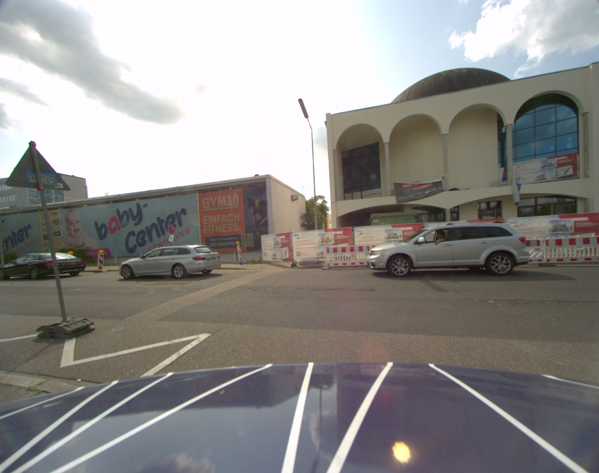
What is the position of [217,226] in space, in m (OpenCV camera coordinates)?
(-7.92, -0.95, 23.23)

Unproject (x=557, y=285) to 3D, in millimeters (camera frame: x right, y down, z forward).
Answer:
(6904, 1315, 5855)

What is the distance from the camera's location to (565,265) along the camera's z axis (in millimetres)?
8269

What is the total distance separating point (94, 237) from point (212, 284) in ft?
89.4

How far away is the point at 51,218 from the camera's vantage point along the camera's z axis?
29899 mm

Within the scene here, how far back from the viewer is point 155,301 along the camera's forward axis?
6.87 m

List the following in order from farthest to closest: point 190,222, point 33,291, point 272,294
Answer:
point 190,222, point 33,291, point 272,294

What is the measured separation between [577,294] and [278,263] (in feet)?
48.7

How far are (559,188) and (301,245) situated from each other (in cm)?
1821

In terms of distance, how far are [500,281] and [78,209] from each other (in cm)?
3857

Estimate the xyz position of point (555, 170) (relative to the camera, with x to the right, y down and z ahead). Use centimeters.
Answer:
(1845, -471, 1605)

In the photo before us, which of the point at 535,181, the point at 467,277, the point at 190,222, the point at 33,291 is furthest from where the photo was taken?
the point at 190,222

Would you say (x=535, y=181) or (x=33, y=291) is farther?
(x=535, y=181)

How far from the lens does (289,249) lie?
44.3ft

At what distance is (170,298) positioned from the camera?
710cm

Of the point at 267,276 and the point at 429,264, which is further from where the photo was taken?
the point at 267,276

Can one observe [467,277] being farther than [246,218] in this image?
No

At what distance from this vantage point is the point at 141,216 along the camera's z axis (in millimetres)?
25827

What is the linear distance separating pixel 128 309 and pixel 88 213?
96.9ft

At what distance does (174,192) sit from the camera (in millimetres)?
24335

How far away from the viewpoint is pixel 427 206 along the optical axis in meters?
17.7

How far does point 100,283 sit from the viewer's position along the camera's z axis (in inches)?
446

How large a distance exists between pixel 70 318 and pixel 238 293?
3.91m
